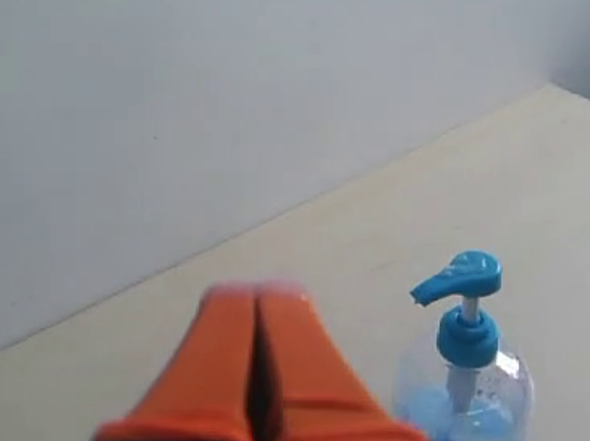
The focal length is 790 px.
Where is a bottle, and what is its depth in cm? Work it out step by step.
Position in the image: (463, 388)
Edge pixels: (399, 368), (531, 389)
Span in the image = √((531 − 399)² + (389 − 368)²) = 134 px
Real span ≈ 8.1 cm
Depth = focal length × real span ÷ span in the image = 790 × 8.1 ÷ 134 = 47.8 cm
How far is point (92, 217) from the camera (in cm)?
74.8
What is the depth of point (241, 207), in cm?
86.5
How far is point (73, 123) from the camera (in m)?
0.689
